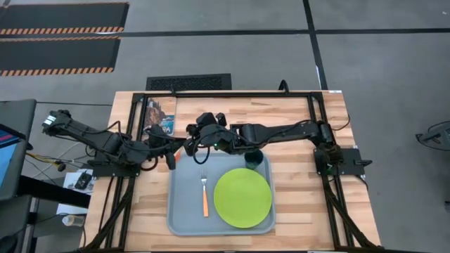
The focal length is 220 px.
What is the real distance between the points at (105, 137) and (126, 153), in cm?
12.0
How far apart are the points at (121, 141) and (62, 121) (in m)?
0.194
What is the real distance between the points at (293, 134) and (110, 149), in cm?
54.8
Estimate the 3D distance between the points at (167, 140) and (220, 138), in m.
0.265
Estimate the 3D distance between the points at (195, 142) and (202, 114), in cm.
8.8
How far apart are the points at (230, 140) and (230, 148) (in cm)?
4.0
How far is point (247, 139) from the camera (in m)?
0.627
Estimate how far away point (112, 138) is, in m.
0.691
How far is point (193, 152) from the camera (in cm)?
70.2
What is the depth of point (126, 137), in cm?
69.7
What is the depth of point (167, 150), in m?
0.746
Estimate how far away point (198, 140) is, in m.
0.714
